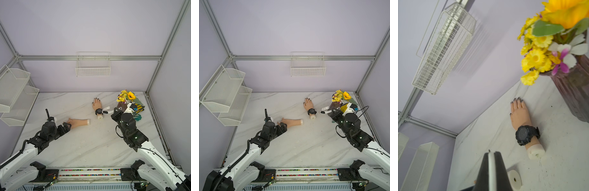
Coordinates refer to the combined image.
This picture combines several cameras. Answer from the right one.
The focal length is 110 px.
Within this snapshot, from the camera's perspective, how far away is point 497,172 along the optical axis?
0.235 ft

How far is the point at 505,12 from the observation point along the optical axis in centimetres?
41.8

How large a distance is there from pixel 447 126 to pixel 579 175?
0.82 meters

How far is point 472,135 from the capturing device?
708 millimetres

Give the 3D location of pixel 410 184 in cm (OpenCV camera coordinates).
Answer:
(-43.9, 43.5, 58.4)

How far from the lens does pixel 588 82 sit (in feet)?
0.66

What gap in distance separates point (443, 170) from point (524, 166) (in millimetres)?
633

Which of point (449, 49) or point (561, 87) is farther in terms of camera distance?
point (449, 49)

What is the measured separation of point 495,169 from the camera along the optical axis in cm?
7.4

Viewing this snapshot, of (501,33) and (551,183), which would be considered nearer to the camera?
(551,183)

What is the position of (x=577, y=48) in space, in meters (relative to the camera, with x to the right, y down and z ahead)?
(0.108, -0.056, 0.146)

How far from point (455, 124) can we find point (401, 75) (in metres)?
0.46

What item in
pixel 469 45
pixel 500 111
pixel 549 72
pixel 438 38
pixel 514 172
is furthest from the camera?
pixel 500 111

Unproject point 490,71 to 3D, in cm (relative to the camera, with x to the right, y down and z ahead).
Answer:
(-1.5, -11.3, 57.4)

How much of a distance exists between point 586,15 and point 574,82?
0.384 ft

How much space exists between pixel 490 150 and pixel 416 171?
459 mm

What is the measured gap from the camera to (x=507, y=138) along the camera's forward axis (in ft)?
1.56

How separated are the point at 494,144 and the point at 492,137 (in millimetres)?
38

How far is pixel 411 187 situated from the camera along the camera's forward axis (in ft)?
1.90

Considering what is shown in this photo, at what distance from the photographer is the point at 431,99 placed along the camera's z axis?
685 millimetres

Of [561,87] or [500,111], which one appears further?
[500,111]

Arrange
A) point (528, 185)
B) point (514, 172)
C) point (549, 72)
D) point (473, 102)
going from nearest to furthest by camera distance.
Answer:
point (549, 72) < point (528, 185) < point (514, 172) < point (473, 102)

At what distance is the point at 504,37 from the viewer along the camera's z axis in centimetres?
47.3
